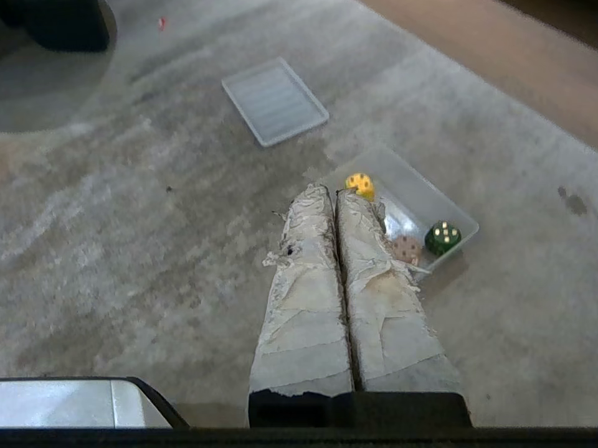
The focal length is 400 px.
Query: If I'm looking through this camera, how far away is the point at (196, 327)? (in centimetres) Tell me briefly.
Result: Approximately 73.3 centimeters.
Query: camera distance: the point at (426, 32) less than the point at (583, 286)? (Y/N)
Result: N
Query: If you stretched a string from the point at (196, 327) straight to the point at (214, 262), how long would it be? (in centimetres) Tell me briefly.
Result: It comes to 13.2 centimeters.
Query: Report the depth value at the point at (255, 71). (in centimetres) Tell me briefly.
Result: Approximately 109.7 centimeters.
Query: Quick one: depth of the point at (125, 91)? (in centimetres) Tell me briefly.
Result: Looks like 109.4 centimeters.
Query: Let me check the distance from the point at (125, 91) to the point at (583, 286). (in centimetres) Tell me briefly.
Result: About 116.7 centimeters apart.
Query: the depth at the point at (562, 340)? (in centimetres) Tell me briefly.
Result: Its depth is about 68.3 centimeters.
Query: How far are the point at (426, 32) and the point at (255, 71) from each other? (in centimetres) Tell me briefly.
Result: 50.8 centimeters or so.
